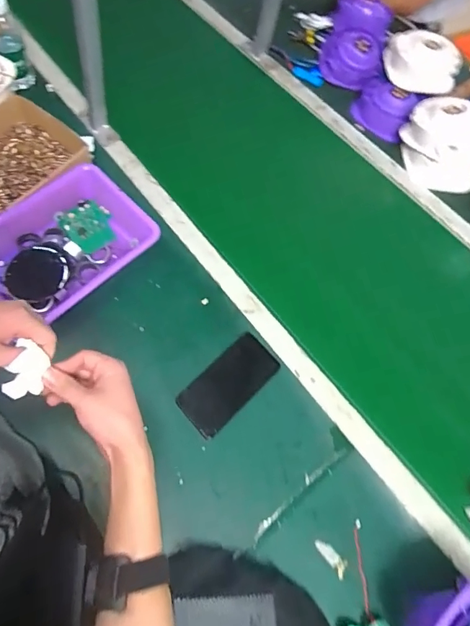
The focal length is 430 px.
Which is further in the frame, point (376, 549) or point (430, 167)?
point (430, 167)

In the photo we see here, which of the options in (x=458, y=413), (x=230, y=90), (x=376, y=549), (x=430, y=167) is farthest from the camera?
(x=230, y=90)

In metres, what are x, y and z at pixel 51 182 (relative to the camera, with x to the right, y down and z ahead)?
(-0.310, -0.221, 0.679)

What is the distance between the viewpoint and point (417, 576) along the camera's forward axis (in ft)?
2.144

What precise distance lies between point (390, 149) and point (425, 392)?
481mm

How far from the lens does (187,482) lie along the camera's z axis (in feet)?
2.092

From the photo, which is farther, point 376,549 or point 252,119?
point 252,119

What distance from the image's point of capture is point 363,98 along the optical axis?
892 mm

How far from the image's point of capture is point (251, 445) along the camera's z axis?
672 mm

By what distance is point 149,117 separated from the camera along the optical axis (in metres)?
1.137

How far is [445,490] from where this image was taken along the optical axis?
0.720m

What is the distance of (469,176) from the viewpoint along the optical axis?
866 mm

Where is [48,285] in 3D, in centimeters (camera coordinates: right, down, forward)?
(-29.0, -4.5, 64.9)

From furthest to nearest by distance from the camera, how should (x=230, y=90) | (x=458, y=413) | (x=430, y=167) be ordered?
(x=230, y=90)
(x=430, y=167)
(x=458, y=413)

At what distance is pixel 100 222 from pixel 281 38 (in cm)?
65.8

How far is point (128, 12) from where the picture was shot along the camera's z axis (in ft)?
3.337

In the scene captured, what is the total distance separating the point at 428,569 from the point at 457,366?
11.57 inches

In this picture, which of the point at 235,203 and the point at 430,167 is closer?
the point at 430,167

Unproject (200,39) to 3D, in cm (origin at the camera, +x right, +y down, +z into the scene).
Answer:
(-8.7, -71.6, 102.2)

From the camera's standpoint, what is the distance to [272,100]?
3.397 ft

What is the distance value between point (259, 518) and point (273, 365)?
0.202 m

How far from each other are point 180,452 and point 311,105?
0.755 meters

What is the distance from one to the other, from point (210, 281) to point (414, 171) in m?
0.479
